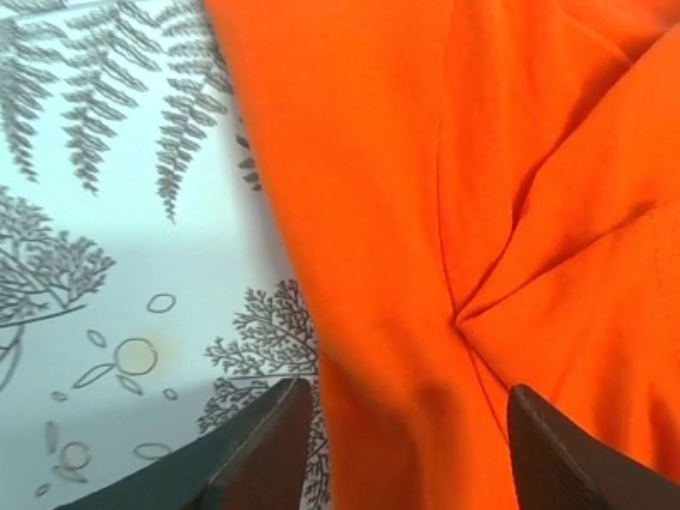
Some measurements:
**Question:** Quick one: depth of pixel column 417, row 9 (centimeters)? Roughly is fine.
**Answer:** Roughly 17 centimeters.

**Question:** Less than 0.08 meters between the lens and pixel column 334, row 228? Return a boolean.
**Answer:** false

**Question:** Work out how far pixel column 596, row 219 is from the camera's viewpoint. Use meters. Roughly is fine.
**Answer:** 0.18 meters.

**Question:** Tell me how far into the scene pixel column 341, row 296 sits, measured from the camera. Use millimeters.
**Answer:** Pixel column 341, row 296 sits about 162 millimeters away.

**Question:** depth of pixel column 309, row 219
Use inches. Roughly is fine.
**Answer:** Pixel column 309, row 219 sits about 6 inches away.

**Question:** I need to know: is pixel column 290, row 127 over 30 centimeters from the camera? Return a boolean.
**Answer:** false

